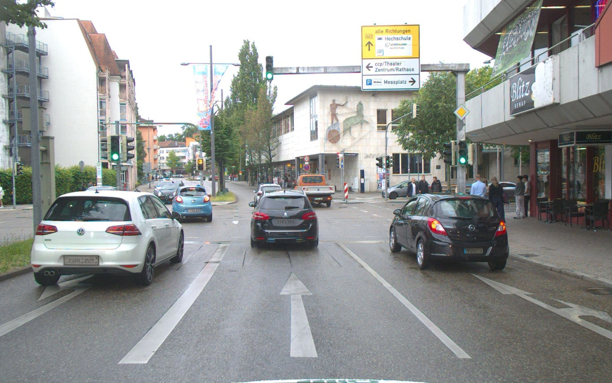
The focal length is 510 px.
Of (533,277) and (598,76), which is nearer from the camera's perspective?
(533,277)

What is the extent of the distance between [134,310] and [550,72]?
10.7m

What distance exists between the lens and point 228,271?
32.2 feet

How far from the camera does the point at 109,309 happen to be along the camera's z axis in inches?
292

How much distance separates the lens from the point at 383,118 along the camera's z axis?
2234 inches

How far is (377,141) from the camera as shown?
51813mm

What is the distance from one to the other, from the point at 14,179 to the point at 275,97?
41.1 m

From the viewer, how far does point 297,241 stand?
12420 mm

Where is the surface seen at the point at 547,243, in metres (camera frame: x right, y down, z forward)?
(6.12, 1.36, 13.35)

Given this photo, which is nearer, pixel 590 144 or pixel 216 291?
pixel 216 291

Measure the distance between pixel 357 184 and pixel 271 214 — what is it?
3917cm

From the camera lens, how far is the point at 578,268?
32.2 feet

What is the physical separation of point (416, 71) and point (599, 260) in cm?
962

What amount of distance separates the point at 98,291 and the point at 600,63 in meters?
10.2

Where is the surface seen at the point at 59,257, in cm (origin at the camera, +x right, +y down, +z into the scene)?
(-365, 96, 747)

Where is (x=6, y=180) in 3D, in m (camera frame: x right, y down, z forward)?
(-22.89, -0.53, 38.68)

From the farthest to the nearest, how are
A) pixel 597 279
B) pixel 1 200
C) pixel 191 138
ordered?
pixel 191 138 > pixel 1 200 > pixel 597 279

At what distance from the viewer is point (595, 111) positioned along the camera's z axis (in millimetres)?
11391

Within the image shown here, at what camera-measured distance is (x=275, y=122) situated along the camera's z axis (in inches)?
3044

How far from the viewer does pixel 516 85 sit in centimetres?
1491

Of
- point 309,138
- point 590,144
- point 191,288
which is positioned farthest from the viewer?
point 309,138

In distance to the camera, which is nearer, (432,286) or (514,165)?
(432,286)

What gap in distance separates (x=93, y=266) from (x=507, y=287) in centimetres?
646
